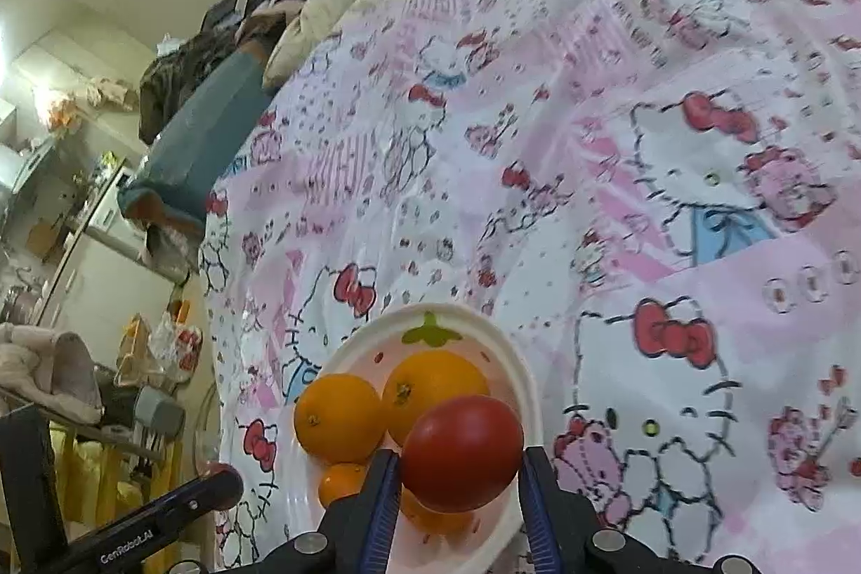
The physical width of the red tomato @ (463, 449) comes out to 4 centimetres.
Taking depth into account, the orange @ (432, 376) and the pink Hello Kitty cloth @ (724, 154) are 22 centimetres apart.
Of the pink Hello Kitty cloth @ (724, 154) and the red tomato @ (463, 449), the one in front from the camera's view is the red tomato.
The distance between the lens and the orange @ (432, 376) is 23 centimetres.
